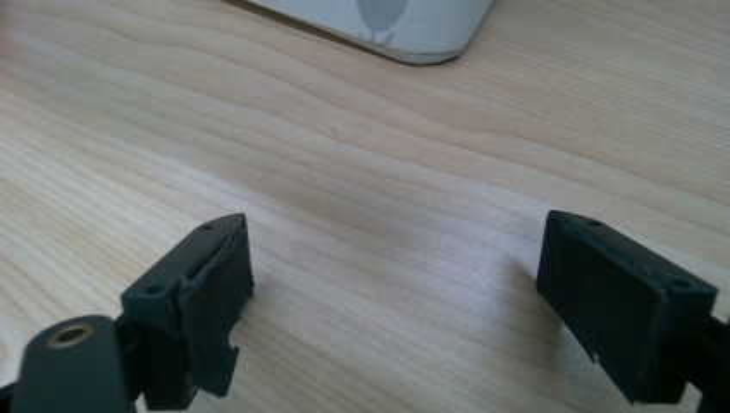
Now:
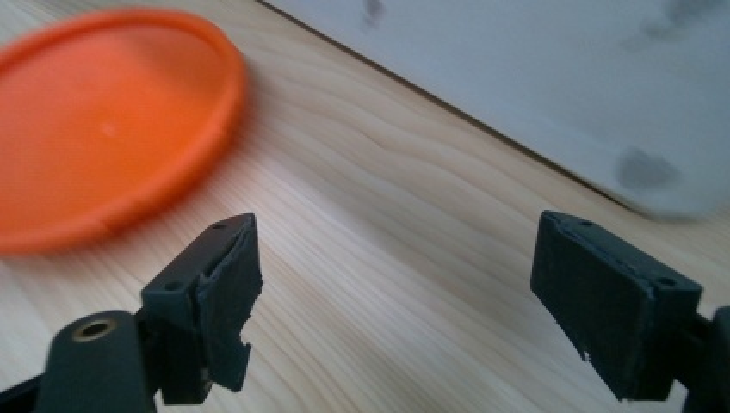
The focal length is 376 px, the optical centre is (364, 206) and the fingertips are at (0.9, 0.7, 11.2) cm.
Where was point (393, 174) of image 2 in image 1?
[143, 65]
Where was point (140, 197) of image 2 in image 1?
out of view
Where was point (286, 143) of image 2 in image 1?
[11, 49]
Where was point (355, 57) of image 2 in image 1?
out of view
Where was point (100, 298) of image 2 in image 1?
out of view
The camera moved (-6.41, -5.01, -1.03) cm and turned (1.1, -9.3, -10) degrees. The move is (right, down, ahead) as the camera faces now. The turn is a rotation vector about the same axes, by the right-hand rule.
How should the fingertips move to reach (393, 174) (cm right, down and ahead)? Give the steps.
Match in image 1: (143, 65)
Lens distortion: small
Without the rotation = (143, 65) rotated by (-1.1, 9.3, 10) degrees = (244, 54)
Shift in x = 244 - 393 = -149 px
Pixels from centre = 244 - 364 = -120 px
Depth = (focal length * move right - pixels from centre * move ahead) / shift = (376 * (-6.41) - (-120) * (-1.03)) / (-149) = (-2410.16 - 123.6) / (-149) = -2533.76 / (-149) = 17.0 cm
Right of the camera = (x - centre x) * depth / focal length = (393 - 364) * 17.0 / 376 = 1.3 cm
Down from the camera = (y - centre y) * depth / focal length = (174 - 206) * 17.0 / 376 = -1.4 cm
Offset = (right, down, depth) - fingertips = (1.3, -1.4, 17.0) - (0.9, 0.7, 11.2) = (0.4, -2.1, 5.8) cm
Between the fingers? no
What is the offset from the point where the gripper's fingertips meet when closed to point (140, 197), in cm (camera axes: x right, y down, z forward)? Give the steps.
Match in image 1: out of view, so can't triangulate
Depth by eye: about 14.3 cm
Right of the camera = (x - centre x) * depth / focal length = (140 - 364) * 14.3 / 376 = -8.5 cm
Down from the camera = (y - centre y) * depth / focal length = (197 - 206) * 14.3 / 376 = -0.3 cm
Offset = (right, down, depth) - fingertips = (-8.5, -0.3, 14.3) - (0.9, 0.7, 11.2) = (-9.4, -1.0, 3.1) cm
Between the fingers? no
